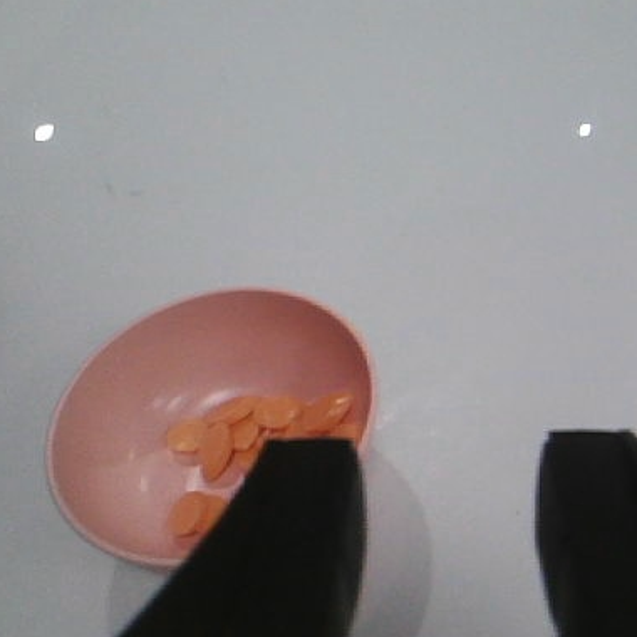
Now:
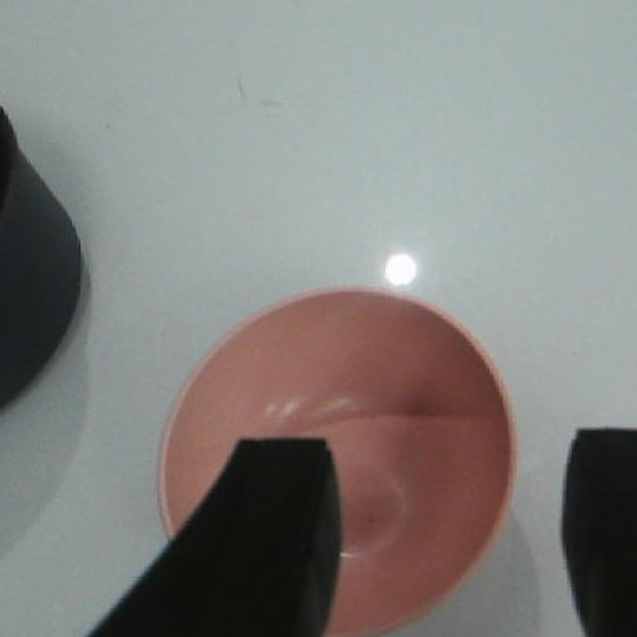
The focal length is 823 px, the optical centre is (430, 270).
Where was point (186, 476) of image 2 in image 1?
[77, 461]
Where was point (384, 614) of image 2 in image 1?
hidden
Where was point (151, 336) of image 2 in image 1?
[37, 388]
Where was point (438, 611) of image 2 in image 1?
hidden
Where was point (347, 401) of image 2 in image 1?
[228, 390]
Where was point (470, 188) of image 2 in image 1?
[324, 225]
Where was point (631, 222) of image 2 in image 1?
[465, 228]
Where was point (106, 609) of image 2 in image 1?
[7, 627]
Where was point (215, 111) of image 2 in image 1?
[85, 203]
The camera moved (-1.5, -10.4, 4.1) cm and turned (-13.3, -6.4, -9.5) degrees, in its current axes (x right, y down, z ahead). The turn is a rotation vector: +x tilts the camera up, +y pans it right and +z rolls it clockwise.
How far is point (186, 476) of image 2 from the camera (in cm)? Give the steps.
Same point in image 1: (77, 461)
Lens distortion: small
With the camera's turn undone = (77, 461) rotated by (13.3, 6.4, 9.5) degrees = (177, 214)
Parallax in y = 214 − 476 = -262 px
Pixels from centre = 214 − 270 = -56 px
Depth = (focal length × move down − pixels from centre × move ahead) ÷ parallax = (823 × (-10.4) − (-56) × 4.1) ÷ (-262) = (-8559.2 − (-229.6)) ÷ (-262) = -8329.6 ÷ (-262) = 31.8 cm
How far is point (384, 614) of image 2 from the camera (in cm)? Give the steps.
Same point in image 1: hidden, so can't triangulate
Depth ≈ 29.5 cm
